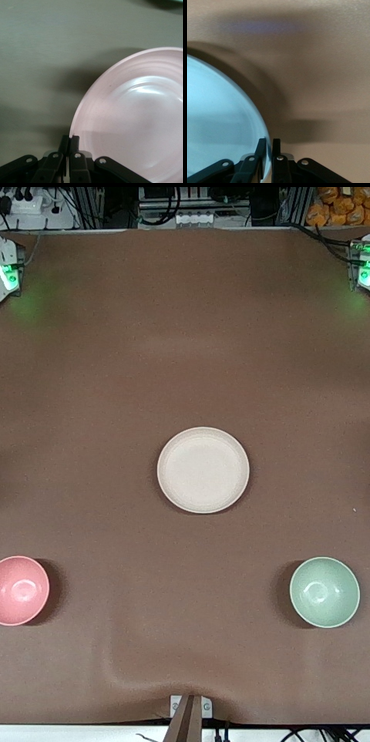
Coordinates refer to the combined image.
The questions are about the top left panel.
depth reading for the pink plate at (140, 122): 0.194 m.
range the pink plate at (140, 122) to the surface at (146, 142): 0.030 m.
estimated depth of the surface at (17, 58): 0.171 m.
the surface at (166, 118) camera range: 0.195 m.
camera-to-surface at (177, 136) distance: 0.199 m.
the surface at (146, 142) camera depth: 0.200 m.
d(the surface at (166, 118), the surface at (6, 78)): 0.204 m.
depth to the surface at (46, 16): 0.165 m.
